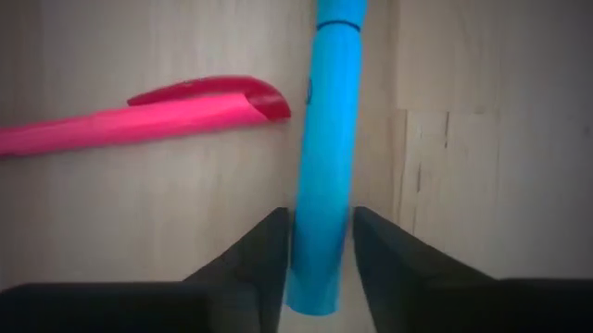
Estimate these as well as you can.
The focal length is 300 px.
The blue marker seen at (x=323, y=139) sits 9 centimetres from the camera.
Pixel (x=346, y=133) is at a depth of 9 centimetres.
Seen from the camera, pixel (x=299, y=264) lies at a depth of 9 centimetres.
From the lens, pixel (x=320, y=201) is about 9 centimetres away.
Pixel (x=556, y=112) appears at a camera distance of 12 centimetres.
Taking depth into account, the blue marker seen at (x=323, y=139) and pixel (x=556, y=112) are 10 centimetres apart.
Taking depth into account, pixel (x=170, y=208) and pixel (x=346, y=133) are 7 centimetres apart.
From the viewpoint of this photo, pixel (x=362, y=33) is 11 centimetres away.
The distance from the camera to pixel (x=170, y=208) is 11 centimetres.
